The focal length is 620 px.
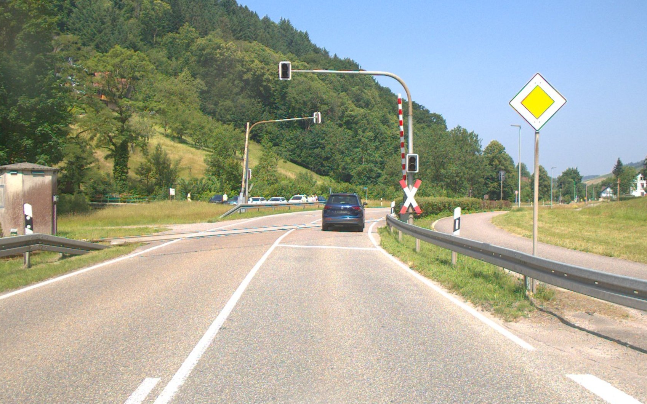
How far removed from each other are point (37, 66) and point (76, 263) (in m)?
35.6

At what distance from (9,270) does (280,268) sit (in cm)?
512

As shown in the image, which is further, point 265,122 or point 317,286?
point 265,122

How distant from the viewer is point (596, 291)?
7.01 m

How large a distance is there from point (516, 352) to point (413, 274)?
6393 mm

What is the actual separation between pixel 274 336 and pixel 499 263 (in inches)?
183

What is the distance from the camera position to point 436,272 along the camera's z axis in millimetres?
12063

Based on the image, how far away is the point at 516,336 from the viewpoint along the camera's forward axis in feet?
23.2

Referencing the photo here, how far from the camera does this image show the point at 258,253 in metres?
16.3

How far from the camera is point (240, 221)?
3302 centimetres

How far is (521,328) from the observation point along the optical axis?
7506 mm

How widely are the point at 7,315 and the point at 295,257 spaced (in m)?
8.50

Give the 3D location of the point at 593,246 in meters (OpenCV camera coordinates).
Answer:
(6.93, 1.10, 15.69)

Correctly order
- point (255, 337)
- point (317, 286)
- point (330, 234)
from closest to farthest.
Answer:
point (255, 337), point (317, 286), point (330, 234)

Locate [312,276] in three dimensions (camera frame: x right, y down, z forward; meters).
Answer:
(-0.21, 1.37, 11.83)

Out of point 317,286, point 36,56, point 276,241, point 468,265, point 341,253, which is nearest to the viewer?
point 317,286

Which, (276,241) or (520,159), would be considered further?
(520,159)

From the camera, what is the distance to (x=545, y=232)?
2115 centimetres

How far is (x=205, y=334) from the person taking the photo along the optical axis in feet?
21.9

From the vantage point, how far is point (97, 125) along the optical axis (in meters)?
74.4

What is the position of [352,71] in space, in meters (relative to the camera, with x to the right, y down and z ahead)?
(1.07, -4.60, 22.75)

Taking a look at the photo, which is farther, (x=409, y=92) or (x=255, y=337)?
(x=409, y=92)

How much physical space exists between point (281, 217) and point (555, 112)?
29931 mm
